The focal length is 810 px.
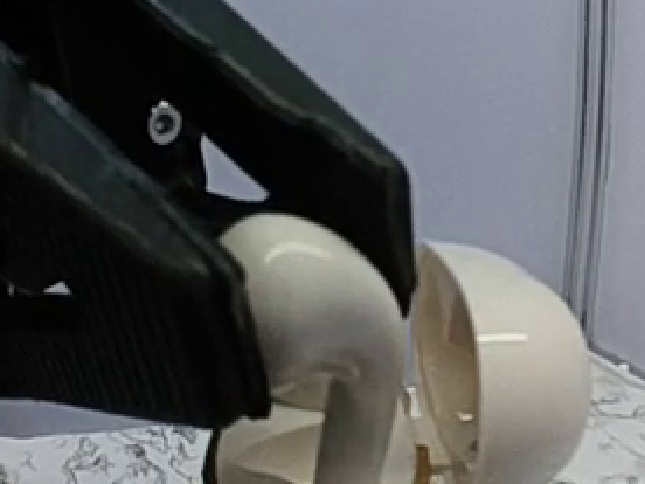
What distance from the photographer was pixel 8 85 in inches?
2.62

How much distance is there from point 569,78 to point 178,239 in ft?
3.014

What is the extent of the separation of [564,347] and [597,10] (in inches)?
35.32

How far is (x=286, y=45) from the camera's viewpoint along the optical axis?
2.509ft

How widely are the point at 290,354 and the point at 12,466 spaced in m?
0.659

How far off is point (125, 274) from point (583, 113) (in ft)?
3.036

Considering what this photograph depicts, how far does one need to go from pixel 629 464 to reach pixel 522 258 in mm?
332

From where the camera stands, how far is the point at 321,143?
7.1 centimetres

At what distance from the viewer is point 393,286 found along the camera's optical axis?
0.073 meters

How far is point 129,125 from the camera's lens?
0.112 meters

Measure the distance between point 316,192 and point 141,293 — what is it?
0.021m

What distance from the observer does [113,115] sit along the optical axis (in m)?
0.110

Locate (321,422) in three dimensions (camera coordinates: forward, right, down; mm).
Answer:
(74, 0, 17)

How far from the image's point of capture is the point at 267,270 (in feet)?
0.215

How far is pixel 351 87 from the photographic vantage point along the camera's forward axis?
0.800m

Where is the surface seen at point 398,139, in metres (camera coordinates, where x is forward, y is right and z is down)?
(0.836, 0.080, -0.107)

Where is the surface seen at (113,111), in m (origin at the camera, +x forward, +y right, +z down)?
(0.109, -0.029, -0.018)

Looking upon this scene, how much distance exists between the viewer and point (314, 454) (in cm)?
7.3
